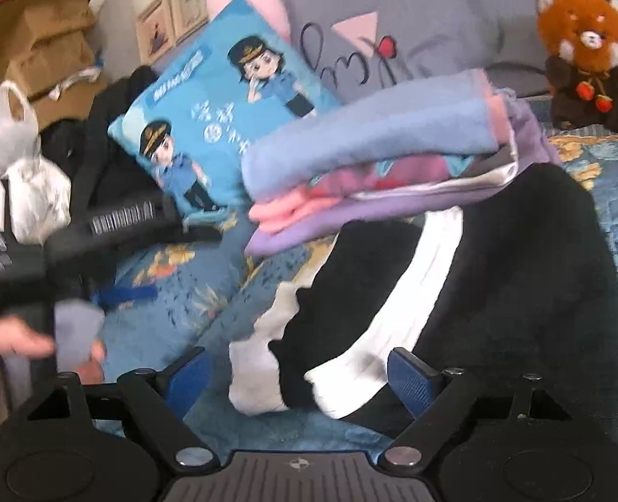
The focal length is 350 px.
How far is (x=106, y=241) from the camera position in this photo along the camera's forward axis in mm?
179

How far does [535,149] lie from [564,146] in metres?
0.096

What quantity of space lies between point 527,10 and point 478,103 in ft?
1.302

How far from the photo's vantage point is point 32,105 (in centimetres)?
80.2

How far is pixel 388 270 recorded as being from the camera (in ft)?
0.779

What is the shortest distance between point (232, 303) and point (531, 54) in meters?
0.634

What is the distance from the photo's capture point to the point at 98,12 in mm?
1017

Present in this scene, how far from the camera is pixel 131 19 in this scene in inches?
38.88

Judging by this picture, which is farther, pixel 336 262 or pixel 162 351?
pixel 162 351

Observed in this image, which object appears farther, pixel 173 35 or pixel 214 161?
pixel 173 35

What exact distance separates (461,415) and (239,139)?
0.609m

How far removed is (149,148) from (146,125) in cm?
4.9

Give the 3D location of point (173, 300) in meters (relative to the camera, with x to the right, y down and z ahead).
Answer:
(-0.193, 0.069, 0.476)

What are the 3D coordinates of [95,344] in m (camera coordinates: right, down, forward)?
(-0.136, 0.058, 0.191)

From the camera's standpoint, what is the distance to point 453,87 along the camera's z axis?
36.2 centimetres

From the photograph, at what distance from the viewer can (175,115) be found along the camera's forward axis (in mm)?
615

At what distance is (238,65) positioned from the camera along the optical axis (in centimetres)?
59.5

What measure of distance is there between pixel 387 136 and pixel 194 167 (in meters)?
0.409

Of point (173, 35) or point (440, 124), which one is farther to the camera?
point (173, 35)

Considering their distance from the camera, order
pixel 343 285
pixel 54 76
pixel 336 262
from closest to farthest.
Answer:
1. pixel 343 285
2. pixel 336 262
3. pixel 54 76

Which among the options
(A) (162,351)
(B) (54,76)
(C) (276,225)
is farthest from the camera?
(B) (54,76)

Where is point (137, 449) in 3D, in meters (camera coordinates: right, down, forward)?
(-0.032, 0.037, 0.053)

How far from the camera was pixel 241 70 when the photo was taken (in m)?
0.596
